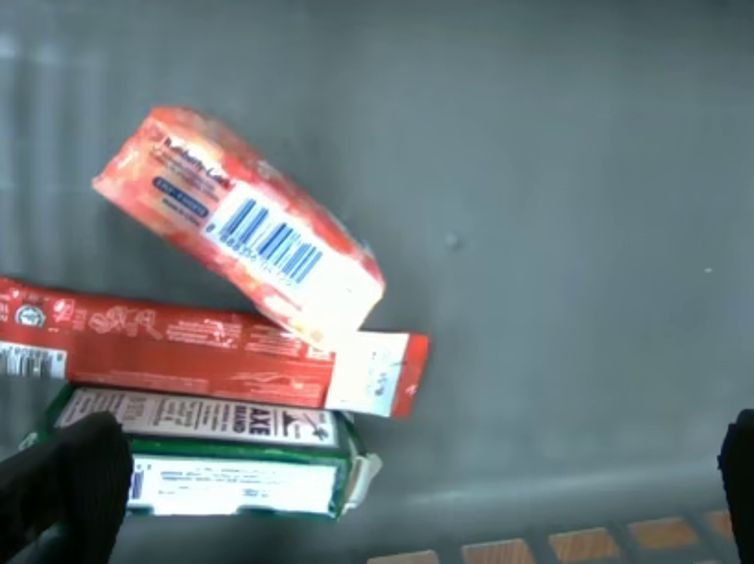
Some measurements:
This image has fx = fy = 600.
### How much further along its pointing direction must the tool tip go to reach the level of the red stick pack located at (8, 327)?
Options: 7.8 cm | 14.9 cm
7.8 cm

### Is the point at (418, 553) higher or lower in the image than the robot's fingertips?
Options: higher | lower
lower

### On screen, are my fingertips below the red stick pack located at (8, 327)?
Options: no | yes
yes

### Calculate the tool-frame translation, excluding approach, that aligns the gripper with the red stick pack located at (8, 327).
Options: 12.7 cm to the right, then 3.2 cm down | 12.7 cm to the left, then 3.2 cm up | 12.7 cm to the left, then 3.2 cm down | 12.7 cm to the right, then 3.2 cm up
12.7 cm to the left, then 3.2 cm down

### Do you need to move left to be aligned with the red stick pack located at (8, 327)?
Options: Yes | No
Yes

